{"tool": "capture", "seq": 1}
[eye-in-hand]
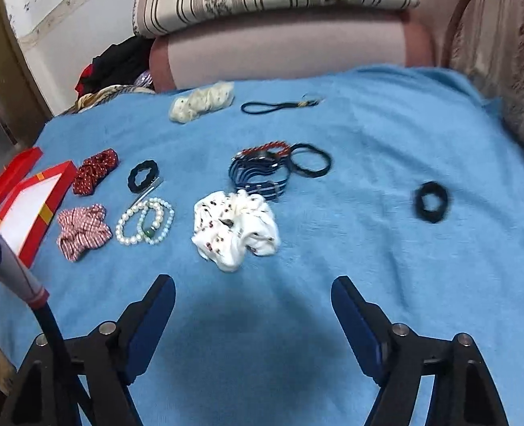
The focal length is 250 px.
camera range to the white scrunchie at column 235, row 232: 19.9 cm
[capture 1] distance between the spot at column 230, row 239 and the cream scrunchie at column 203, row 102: 32.0 cm
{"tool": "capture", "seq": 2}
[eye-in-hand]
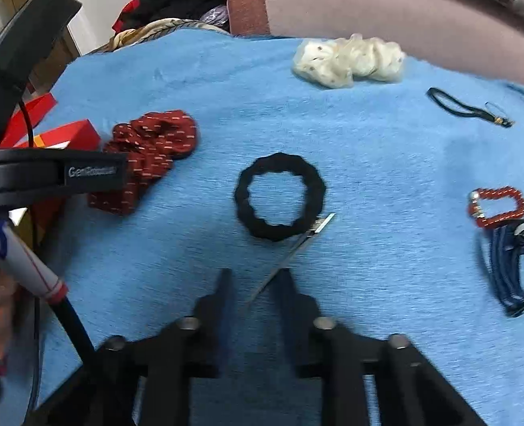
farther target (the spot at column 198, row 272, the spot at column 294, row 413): The spot at column 198, row 272
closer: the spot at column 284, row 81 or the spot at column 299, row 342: The spot at column 299, row 342
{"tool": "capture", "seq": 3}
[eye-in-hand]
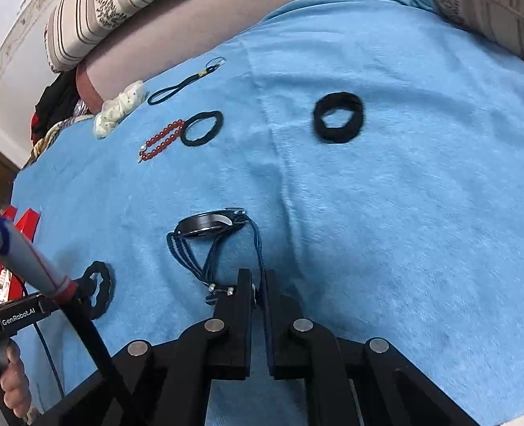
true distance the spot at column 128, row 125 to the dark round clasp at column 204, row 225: 30.9 cm
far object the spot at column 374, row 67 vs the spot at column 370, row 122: The spot at column 374, row 67
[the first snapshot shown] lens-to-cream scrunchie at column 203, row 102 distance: 41.4 cm
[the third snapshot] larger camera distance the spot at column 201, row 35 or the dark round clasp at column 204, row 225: The spot at column 201, row 35
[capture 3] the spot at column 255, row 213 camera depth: 17.4 cm
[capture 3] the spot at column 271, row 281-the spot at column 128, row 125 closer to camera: The spot at column 271, row 281
